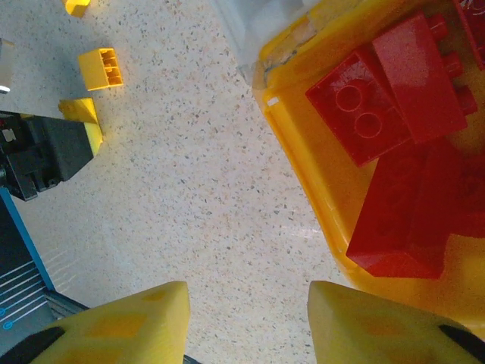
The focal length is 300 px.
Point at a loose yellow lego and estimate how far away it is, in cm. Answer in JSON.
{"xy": [102, 68], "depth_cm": 25.6}
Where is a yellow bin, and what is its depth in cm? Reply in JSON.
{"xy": [303, 159], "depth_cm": 15.1}
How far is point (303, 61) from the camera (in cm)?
11.2
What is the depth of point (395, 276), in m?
0.12
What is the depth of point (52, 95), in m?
0.35
